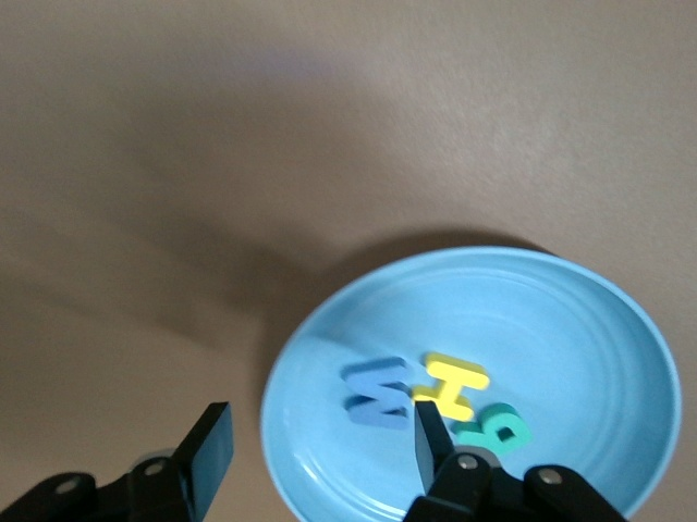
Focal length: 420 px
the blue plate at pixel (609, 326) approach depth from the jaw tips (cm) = 2.9
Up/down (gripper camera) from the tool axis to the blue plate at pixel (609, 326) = up
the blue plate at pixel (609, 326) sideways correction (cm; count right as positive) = 12.9
